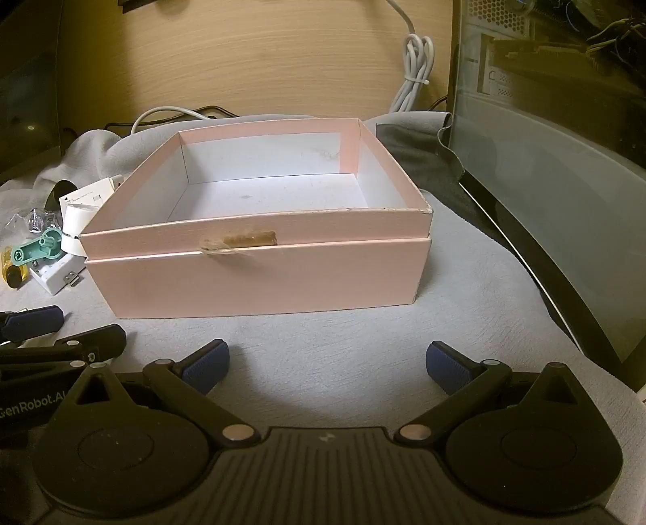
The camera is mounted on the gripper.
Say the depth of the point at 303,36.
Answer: 32.6 cm or so.
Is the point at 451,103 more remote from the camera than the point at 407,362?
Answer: yes
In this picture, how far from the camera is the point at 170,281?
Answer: About 15.4 cm.
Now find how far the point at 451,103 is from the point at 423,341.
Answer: I get 30.3 cm.
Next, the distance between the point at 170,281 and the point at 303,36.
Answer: Close to 38.1 cm.
